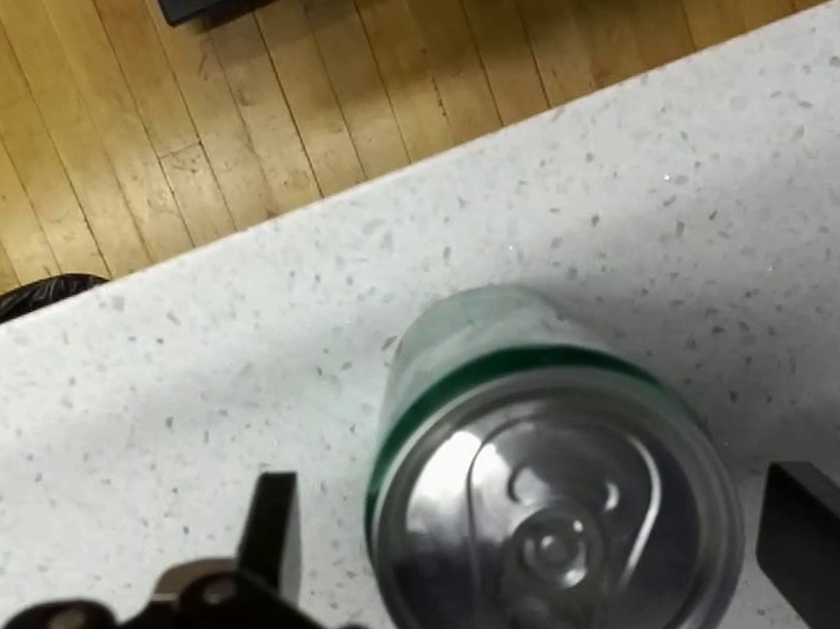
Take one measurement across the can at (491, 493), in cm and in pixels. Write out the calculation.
True size ≈ 5.5 cm
Endpoints: (365, 509), (723, 466)
Size in the image = √((723 - 365)² + (509 - 466)²) = 361 px
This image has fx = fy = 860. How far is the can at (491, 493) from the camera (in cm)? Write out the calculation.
Distance from the camera = focal length · true size / size in the image = 860 · 5.5 / 361 = 13.1 cm
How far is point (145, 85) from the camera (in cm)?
106.1
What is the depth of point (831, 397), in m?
0.23
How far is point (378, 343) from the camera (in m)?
0.23
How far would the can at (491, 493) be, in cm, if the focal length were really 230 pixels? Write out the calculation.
Distance from the camera = focal length · true size / size in the image = 230 · 5.5 / 361 = 3.5 cm
